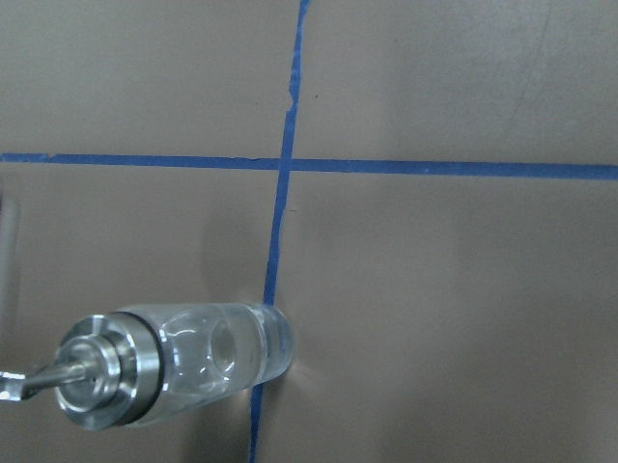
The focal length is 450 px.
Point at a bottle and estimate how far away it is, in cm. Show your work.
Pixel: (133, 366)
Endpoints: (130, 306), (159, 420)
Span in pixels = √((159 - 130)² + (420 - 306)²) = 118 px
Physical span ≈ 5.9 cm
Depth = focal length · physical span / span in pixels = 450 · 5.9 / 118 = 22.5 cm
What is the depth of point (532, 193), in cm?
30.3
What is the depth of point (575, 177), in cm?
29.6
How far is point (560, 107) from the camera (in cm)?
30.4
